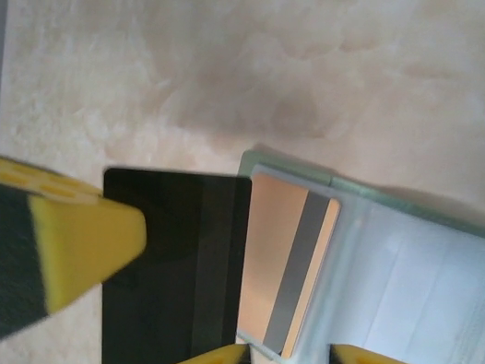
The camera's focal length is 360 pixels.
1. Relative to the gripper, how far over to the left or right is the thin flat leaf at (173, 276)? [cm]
4.5 cm left
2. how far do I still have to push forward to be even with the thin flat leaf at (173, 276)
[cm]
4.8 cm
